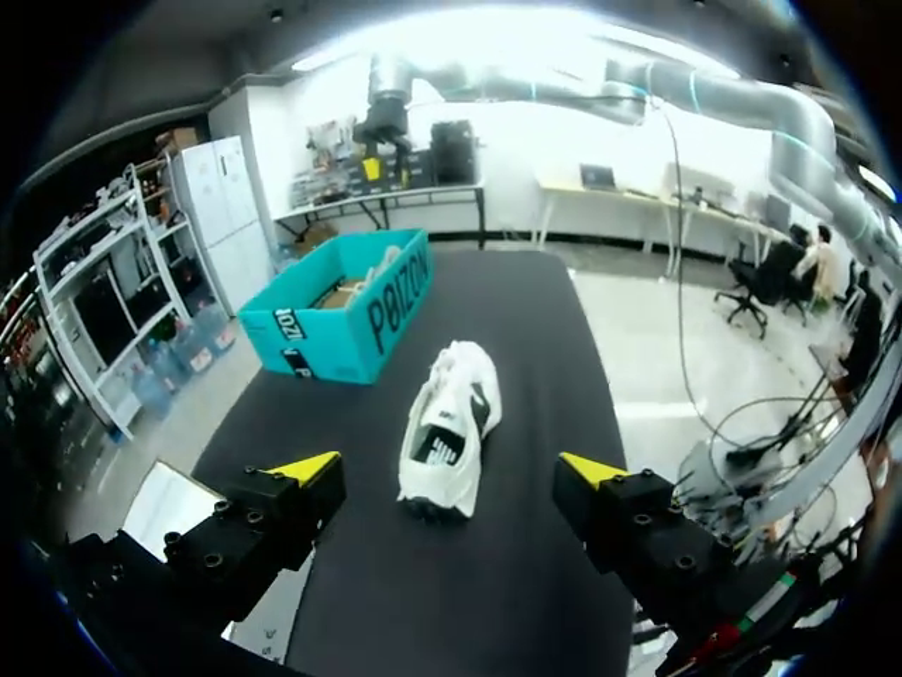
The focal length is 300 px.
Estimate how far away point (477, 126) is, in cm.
234.0
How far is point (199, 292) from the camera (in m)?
2.085
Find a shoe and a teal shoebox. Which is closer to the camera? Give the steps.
Shoe: at (455, 409), depth ≈ 35.5 cm
Teal shoebox: at (305, 339), depth ≈ 46.4 cm
Comparison: 35.5 < 46.4
Closer: shoe
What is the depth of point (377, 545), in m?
0.289
